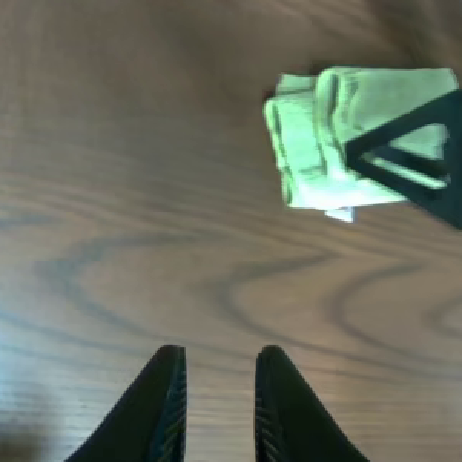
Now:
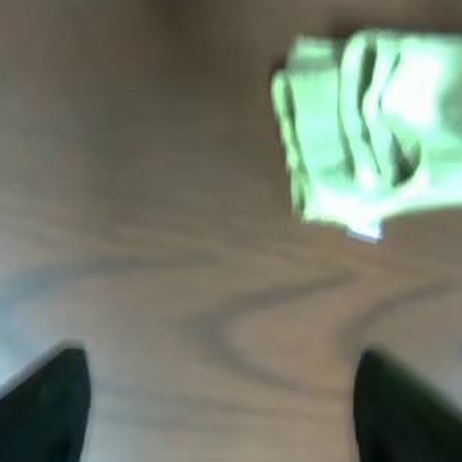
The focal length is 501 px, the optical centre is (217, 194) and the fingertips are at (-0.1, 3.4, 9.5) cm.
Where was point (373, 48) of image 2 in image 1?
[337, 80]
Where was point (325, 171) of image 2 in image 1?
[305, 171]
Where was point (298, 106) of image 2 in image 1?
[283, 124]
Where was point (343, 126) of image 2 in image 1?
[317, 137]
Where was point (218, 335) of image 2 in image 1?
[226, 297]
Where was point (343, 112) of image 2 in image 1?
[317, 127]
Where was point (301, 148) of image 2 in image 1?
[286, 154]
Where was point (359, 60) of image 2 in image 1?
[328, 89]
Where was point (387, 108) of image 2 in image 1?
[350, 122]
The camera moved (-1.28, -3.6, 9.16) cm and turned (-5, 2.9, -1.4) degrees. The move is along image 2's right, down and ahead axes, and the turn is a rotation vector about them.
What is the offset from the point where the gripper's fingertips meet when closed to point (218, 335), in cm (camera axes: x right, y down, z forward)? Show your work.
Same point in image 1: (226, 297)
Lens distortion: small
Without the rotation = (226, 297) rotated by (5, -2.9, 1.4) degrees = (199, 252)
Parallax in y = 252 − 335 = -83 px
Pixels from centre = 252 − 194 = 58 px
Depth = (focal length × move down − pixels from centre × move ahead) / parallax = (501 × (-3.6) − 58 × 9.16) / (-83) = (-1803.6 − 531.28) / (-83) = -2334.88 / (-83) = 28.1 cm
Right of the camera = (x − centre x) × depth / focal length = (218 − 217) × 28.1 / 501 = 0.1 cm
Down from the camera = (y − centre y) × depth / focal length = (335 − 194) × 28.1 / 501 = 7.9 cm
Offset = (right, down, depth) − fingertips = (0.1, 7.9, 28.1) − (-0.1, 3.4, 9.5) = (0.2, 4.5, 18.6) cm
Between the fingers? no
